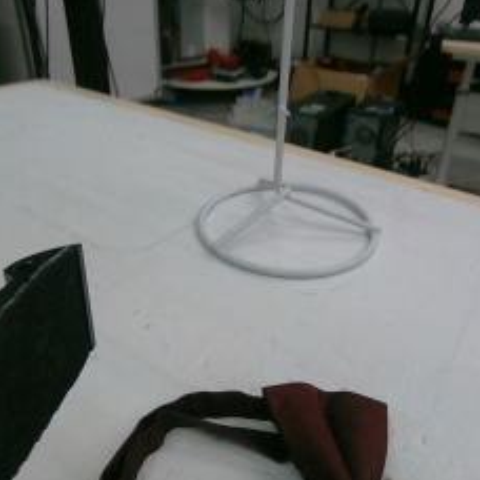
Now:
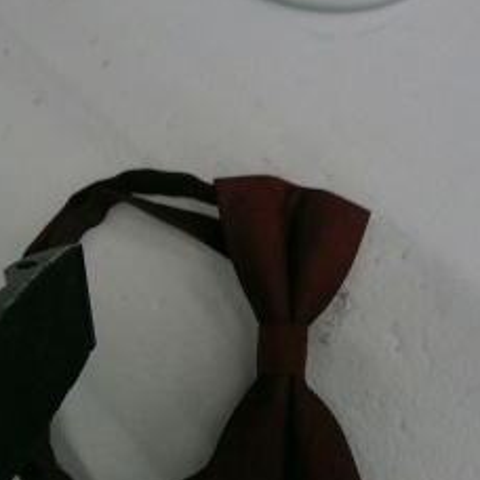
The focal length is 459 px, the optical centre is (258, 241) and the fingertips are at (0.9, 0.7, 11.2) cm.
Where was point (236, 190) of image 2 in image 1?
[282, 394]
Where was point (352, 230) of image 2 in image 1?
[378, 418]
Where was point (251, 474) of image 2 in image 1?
out of view
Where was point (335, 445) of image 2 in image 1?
out of view
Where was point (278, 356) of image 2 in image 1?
out of view
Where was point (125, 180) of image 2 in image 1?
[182, 403]
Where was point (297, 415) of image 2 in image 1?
out of view
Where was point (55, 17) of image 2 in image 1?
[103, 299]
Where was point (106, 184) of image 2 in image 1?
[169, 406]
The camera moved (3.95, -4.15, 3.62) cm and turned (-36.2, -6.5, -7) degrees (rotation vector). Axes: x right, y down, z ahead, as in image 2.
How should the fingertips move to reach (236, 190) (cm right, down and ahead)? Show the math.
Match in image 1: (282, 394)
Lens distortion: small
Without the rotation = (282, 394) rotated by (36.2, 6.5, 7) degrees = (335, 100)
Shift in x = 335 - 236 = 99 px
Pixels from centre = 335 - 258 = 77 px
Depth = (focal length × move right - pixels from centre × move ahead) / shift = (459 × 3.95 - 77 × 3.62) / 99 = (1813.05 - 278.74) / 99 = 1534.31 / 99 = 15.5 cm
Right of the camera = (x - centre x) × depth / focal length = (236 - 258) × 15.5 / 459 = -0.7 cm
Down from the camera = (y - centre y) × depth / focal length = (190 - 241) × 15.5 / 459 = -1.7 cm
From the fingertips = (right, down, depth) - fingertips = (-0.7, -1.7, 15.5) - (0.9, 0.7, 11.2) = (-1.6, -2.4, 4.3) cm
Is that point where the fingertips would close? no
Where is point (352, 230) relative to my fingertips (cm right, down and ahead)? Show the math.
Match in image 1: (378, 418)
Lens distortion: small
Without the rotation = (378, 418) rotated by (36.2, 6.5, 7) degrees = (426, 135)
Shift in y = 135 - 230 = -95 px
Pixels from centre = 135 - 241 = -106 px
Depth = (focal length × move down - pixels from centre × move ahead) / shift = (459 × (-4.15) - (-106) × 3.62) / (-95) = (-1904.85 - (-383.72)) / (-95) = -1521.13 / (-95) = 16.0 cm
Right of the camera = (x - centre x) × depth / focal length = (352 - 258) × 16.0 / 459 = 3.3 cm
Down from the camera = (y - centre y) × depth / focal length = (230 - 241) × 16.0 / 459 = -0.4 cm
From the fingertips = (right, down, depth) - fingertips = (3.3, -0.4, 16.0) - (0.9, 0.7, 11.2) = (2.4, -1.1, 4.8) cm
Is that point where the fingertips would close? no
